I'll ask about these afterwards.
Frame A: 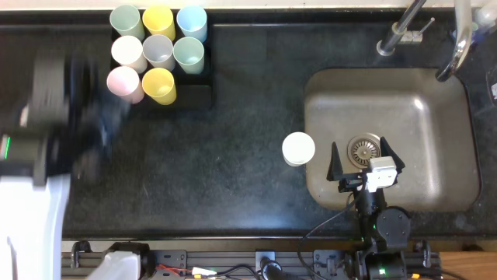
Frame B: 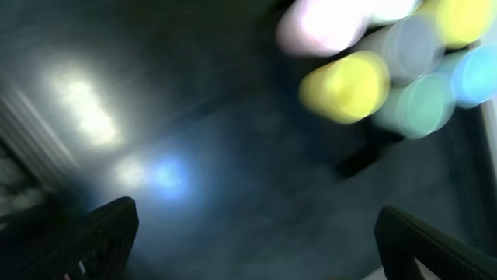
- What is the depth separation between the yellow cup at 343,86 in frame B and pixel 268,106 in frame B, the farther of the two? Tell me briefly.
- The gap is 72 mm.
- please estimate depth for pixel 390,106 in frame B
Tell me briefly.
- Looks like 331 mm.
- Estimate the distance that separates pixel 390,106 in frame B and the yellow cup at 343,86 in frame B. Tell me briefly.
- Somewhere around 97 mm.
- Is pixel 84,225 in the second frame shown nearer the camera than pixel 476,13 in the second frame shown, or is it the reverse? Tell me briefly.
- Pixel 84,225 in the second frame shown.
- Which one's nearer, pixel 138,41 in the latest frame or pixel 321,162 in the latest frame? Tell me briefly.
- Pixel 138,41 in the latest frame is the nearer one.
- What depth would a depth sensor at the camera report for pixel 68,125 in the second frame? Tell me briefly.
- Close to 294 mm.
